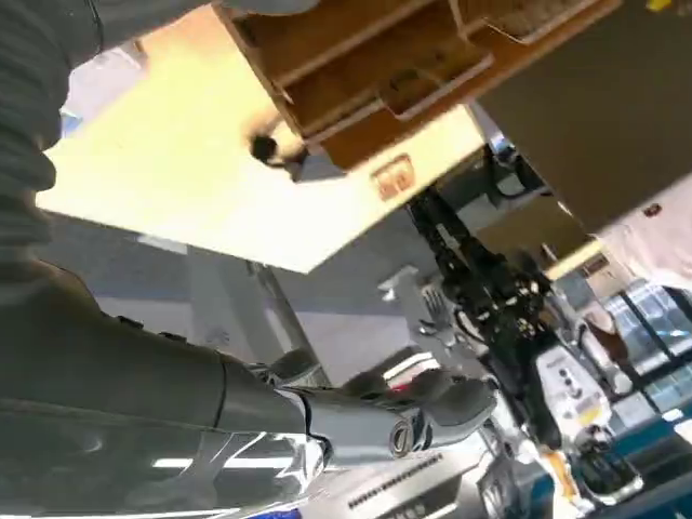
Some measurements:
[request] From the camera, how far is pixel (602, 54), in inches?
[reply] 14.0 in.
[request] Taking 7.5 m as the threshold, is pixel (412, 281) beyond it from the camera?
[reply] No.
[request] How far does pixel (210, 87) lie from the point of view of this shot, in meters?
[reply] 0.375 m.
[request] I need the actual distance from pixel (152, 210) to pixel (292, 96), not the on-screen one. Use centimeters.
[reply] 24.6 cm.
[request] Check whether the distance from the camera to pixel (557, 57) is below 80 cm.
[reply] Yes.
